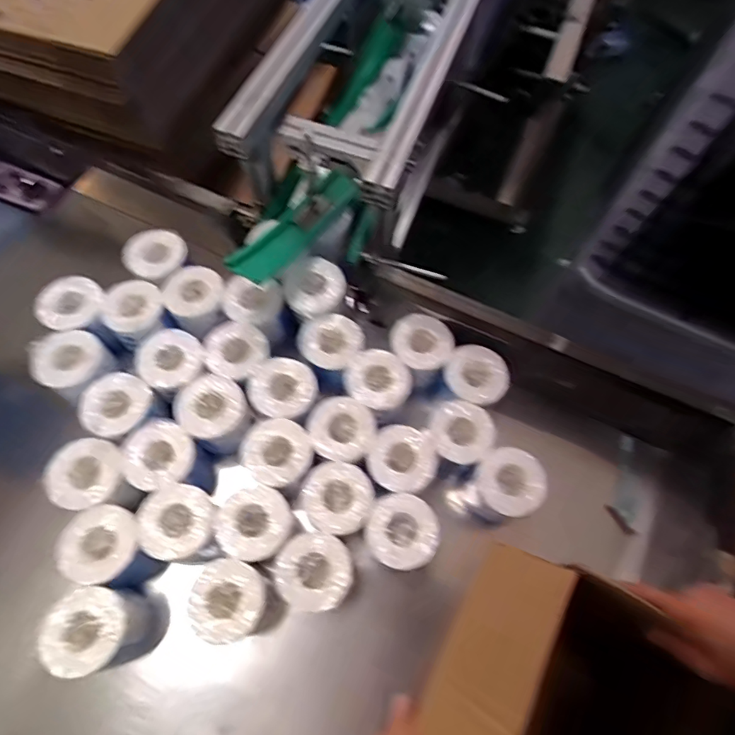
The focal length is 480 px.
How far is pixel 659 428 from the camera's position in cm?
79.5

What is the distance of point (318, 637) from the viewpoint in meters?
0.71

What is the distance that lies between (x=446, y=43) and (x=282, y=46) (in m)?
0.25

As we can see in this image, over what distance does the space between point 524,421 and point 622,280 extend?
1.259ft

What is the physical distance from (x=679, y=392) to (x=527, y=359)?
0.719 ft

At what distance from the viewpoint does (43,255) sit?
1127 mm

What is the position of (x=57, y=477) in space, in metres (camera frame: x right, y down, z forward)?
(-0.422, 0.150, 0.658)

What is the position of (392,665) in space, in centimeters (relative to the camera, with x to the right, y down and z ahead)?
(3.6, 43.6, 70.7)

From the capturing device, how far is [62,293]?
789mm

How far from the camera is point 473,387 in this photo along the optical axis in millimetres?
766

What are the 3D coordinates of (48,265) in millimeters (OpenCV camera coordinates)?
(-753, -242, 1140)

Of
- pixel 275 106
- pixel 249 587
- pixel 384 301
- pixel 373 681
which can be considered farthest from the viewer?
pixel 384 301

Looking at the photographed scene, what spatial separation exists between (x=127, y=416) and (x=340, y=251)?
0.43 m

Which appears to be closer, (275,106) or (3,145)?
(275,106)

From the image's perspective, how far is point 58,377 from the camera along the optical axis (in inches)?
28.86

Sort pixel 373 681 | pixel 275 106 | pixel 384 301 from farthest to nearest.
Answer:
pixel 384 301
pixel 275 106
pixel 373 681

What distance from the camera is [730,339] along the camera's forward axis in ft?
3.51

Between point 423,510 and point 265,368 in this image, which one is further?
point 265,368

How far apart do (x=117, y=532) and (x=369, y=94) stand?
34.46 inches

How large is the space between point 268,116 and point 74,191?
0.55 metres

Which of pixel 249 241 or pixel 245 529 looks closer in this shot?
pixel 245 529

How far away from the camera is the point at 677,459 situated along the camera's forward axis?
802 mm

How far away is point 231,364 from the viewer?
29.79 inches
